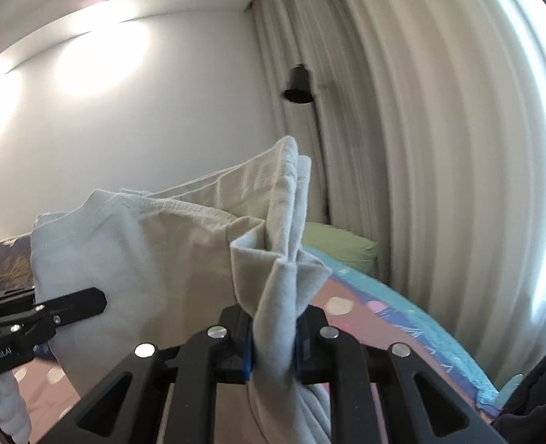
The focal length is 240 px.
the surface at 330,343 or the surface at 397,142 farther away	The surface at 397,142
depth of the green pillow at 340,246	81 centimetres
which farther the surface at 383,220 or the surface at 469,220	The surface at 383,220
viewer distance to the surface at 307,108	107 centimetres
